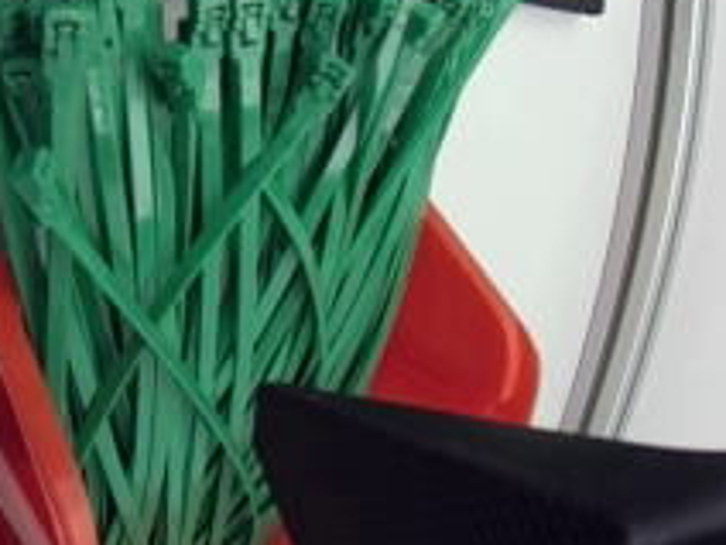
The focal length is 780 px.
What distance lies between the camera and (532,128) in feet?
1.307

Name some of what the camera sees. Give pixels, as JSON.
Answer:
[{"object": "ties", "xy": [186, 207]}]

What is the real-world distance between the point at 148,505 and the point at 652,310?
0.393 meters

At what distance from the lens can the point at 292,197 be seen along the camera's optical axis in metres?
0.193

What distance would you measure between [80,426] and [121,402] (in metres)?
0.012

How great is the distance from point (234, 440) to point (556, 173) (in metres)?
0.272

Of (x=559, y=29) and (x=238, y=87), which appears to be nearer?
(x=238, y=87)

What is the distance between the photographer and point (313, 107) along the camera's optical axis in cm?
17.2

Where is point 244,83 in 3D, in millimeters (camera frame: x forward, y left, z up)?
(161, 24, 40)

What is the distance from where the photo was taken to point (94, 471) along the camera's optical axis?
0.660 feet

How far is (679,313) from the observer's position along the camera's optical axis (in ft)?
1.704

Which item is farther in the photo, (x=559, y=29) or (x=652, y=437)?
(x=652, y=437)

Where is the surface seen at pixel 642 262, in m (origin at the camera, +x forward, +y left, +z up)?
(0.493, -0.188, 0.003)

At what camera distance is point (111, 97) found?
14.9 cm

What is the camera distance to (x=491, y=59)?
359 millimetres

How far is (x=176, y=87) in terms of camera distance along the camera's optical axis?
5.90 inches
